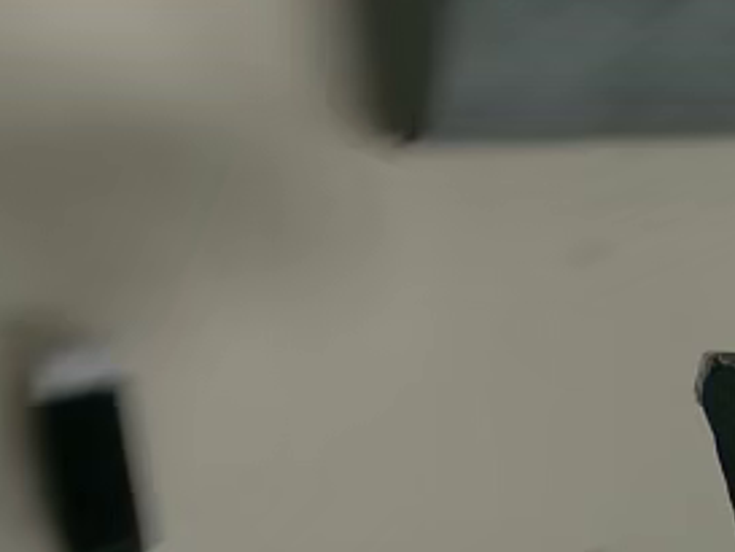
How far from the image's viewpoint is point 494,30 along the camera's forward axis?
0.17m

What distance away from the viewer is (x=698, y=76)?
19.5 cm

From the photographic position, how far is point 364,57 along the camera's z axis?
0.628 feet

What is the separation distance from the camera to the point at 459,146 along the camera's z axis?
0.19m

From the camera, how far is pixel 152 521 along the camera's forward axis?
0.16 m

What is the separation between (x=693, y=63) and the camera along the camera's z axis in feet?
0.63

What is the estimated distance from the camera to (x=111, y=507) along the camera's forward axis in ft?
0.49
